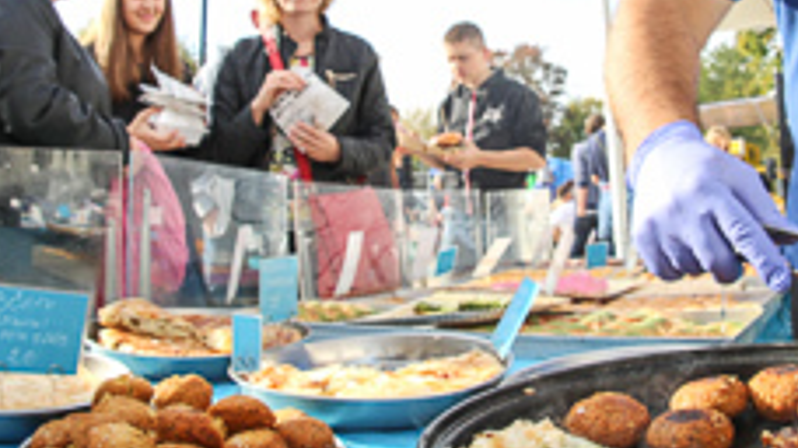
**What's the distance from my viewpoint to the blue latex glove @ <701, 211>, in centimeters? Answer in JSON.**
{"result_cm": 110.7}

